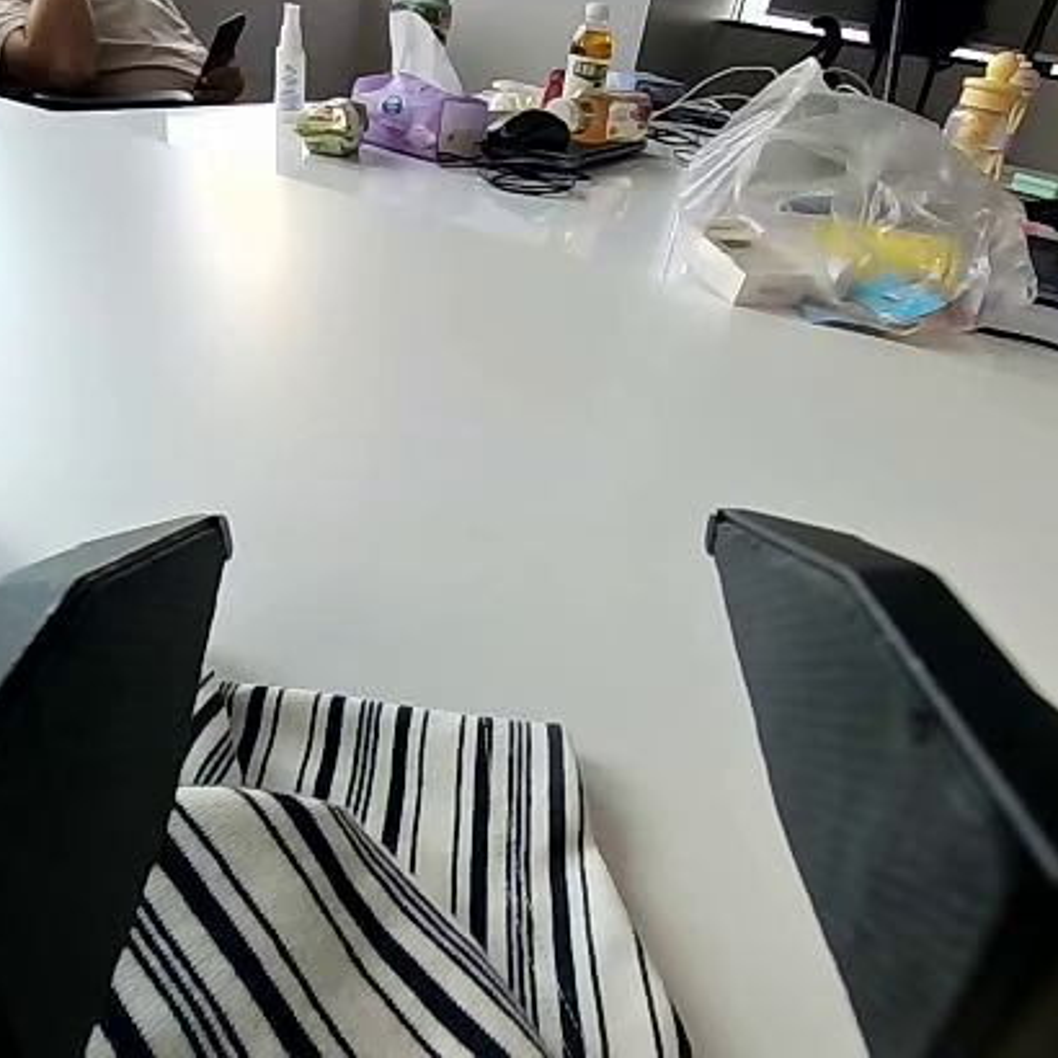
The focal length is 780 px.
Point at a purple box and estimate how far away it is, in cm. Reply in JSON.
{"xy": [421, 122], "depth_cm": 84.2}
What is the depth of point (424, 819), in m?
0.167
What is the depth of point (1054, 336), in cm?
59.1
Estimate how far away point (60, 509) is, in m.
0.251
